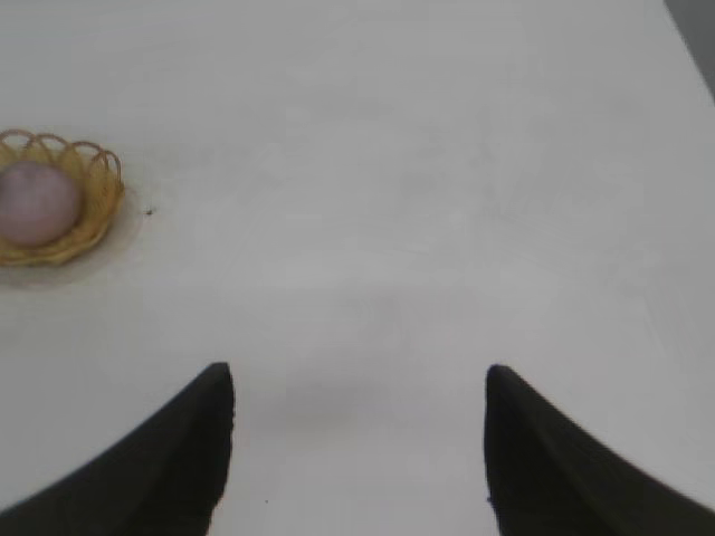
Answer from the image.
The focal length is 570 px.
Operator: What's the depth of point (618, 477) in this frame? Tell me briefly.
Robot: Its depth is about 8.0 centimeters.
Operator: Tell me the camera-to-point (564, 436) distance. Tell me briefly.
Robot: Point (564, 436) sits about 9.2 centimeters away.
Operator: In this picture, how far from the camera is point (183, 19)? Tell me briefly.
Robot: Depth: 52.6 centimeters.
